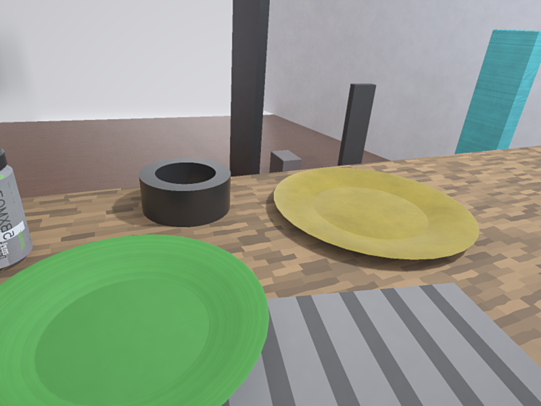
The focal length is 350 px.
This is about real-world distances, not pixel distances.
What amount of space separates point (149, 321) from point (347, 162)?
2.308m

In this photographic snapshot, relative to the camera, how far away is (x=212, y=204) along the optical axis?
0.427 metres

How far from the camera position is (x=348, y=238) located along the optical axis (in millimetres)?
406

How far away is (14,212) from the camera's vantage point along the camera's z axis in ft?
1.063

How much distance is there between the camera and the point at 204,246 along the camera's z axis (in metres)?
0.348

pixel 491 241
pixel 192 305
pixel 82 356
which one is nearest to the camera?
pixel 82 356

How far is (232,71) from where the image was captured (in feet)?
8.466

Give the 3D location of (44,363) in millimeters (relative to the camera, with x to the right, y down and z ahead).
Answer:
(-154, 109, 242)

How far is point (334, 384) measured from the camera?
24.8cm

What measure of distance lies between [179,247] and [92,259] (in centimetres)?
7.8

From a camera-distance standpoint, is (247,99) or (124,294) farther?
(247,99)

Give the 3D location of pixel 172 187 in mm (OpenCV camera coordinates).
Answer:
(-114, -18, 410)

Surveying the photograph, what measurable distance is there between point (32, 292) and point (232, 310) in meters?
0.162

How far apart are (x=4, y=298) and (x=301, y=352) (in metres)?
0.231

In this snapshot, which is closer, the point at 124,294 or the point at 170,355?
the point at 170,355

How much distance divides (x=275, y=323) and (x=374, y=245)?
0.524ft

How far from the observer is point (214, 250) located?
0.344 m

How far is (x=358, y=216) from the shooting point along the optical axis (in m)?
0.473

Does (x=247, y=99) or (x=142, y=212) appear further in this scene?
(x=247, y=99)

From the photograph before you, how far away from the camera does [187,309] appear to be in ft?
0.974

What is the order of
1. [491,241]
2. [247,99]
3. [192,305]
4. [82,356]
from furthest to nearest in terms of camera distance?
[247,99], [491,241], [192,305], [82,356]

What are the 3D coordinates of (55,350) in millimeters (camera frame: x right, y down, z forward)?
(-153, 105, 252)

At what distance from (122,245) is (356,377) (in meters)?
0.240
